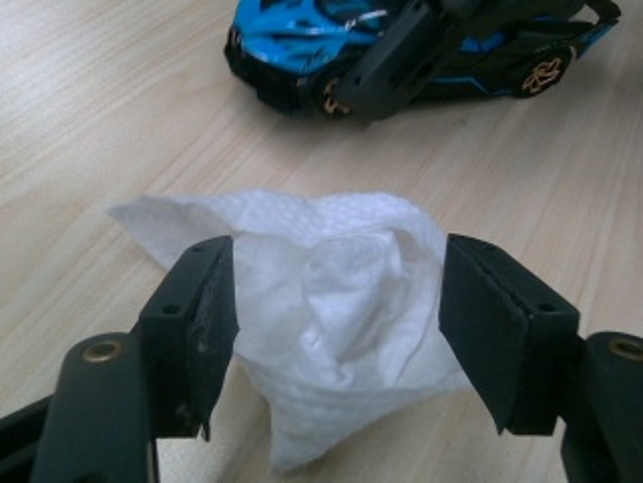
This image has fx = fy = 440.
Operator: Kindly provide the distance between the spot at x=85, y=276 and the spot at x=211, y=399. [metres]
Robot: 0.083 m.
Operator: Depth of the spot at x=85, y=276 from the viewer in metres?
Robot: 0.133 m.
Operator: Can you tell how far the spot at x=298, y=180 is from the camera in metres?
Robot: 0.160 m.
Operator: Ranking the spot at x=475, y=423 and the spot at x=211, y=399 by distance from the camera, which comes out farther?
Robot: The spot at x=475, y=423.
Operator: Camera-wise, the spot at x=183, y=359 or the spot at x=254, y=304, which is closer?
Robot: The spot at x=183, y=359.
Operator: How far does the camera sit from the spot at x=461, y=320 in metres?
Robot: 0.087 m.
